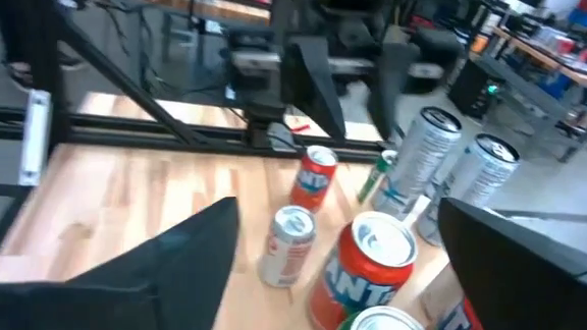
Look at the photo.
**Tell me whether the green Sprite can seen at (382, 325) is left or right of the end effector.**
right

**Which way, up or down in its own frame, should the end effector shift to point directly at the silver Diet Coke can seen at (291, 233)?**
down

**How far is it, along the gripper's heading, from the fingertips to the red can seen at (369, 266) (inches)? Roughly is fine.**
4 inches

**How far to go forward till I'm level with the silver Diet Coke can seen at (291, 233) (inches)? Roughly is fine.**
11 inches

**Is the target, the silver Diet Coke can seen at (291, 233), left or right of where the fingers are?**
left

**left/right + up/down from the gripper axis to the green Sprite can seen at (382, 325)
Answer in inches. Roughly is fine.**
1 inch right, 4 inches down

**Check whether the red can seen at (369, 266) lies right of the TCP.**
yes

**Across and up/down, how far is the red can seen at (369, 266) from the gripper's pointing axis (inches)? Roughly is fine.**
1 inch right, then 4 inches down

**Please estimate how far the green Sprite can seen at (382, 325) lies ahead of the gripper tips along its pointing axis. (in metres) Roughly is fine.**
0.06 metres

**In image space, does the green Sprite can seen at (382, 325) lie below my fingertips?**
yes

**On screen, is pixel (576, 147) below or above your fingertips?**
above

